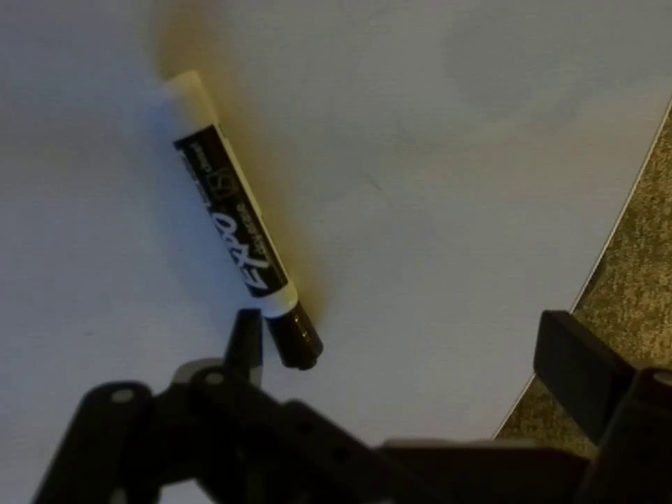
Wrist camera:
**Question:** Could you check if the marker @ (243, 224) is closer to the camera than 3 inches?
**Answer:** no

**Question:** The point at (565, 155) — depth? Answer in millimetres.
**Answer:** 206 millimetres

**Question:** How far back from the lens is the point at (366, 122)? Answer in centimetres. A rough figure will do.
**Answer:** 19 centimetres

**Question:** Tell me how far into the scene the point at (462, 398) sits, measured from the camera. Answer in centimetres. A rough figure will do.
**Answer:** 23 centimetres

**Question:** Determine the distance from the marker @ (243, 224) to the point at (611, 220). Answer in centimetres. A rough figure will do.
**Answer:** 15 centimetres

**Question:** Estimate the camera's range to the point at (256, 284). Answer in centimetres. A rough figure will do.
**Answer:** 19 centimetres

